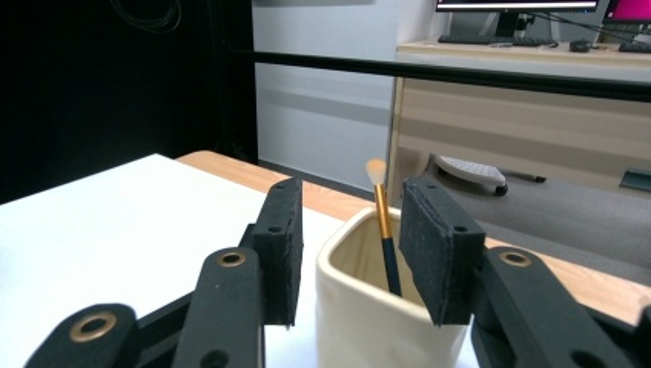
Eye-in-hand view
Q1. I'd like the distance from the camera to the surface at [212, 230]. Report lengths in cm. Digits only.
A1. 39

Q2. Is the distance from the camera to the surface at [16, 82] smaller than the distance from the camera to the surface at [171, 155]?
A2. Yes

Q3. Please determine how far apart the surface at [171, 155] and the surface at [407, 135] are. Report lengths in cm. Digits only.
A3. 106

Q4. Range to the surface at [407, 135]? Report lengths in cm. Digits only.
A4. 143

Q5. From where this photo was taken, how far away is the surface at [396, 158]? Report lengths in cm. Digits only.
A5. 150

